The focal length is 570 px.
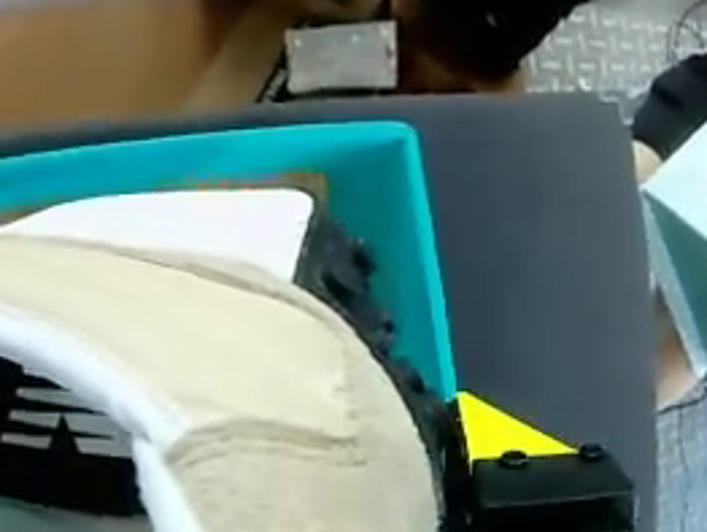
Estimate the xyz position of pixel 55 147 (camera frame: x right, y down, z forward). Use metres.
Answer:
(-0.193, -0.069, 0.324)

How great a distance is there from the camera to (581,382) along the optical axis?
1.622ft

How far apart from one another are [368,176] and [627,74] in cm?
155.1

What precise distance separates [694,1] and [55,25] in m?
2.082

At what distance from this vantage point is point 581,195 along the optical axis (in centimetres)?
49.0

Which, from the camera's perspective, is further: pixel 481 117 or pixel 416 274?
pixel 481 117

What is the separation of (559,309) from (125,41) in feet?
3.147

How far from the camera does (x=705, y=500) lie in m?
1.682

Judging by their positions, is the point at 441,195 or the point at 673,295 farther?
the point at 673,295

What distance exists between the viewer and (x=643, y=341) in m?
0.523

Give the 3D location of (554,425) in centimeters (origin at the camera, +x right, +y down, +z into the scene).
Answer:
(17.9, 15.0, 48.3)

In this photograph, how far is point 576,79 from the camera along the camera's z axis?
1.446 m

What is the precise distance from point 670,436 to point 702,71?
1.248m

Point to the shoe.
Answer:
(47, 336)

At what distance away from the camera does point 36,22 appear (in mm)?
945

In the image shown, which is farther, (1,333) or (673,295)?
(673,295)

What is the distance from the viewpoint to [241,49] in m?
1.076

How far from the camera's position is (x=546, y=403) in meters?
0.480
